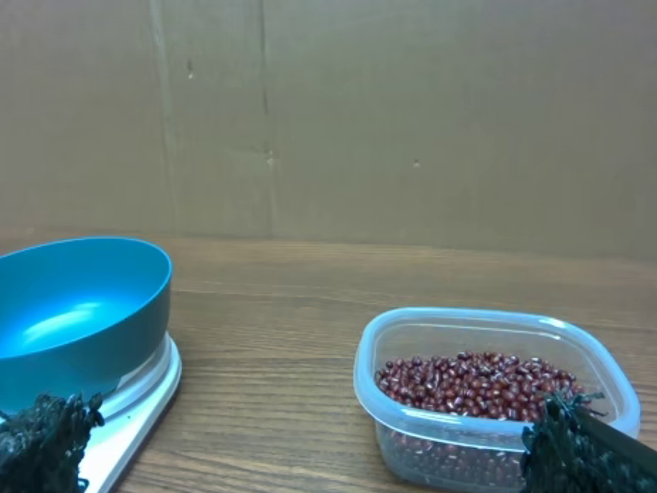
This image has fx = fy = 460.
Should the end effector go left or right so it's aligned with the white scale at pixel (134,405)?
left
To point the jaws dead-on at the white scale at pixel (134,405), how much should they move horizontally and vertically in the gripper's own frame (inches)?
5.0 inches to the left, 6.3 inches down
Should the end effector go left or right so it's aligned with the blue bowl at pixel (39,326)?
left
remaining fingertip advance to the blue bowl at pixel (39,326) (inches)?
about 9.7 inches
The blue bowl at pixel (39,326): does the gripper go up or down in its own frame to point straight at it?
down
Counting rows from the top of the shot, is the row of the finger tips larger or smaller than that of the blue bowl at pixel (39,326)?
larger
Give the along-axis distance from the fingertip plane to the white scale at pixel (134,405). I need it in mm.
about 177 millimetres
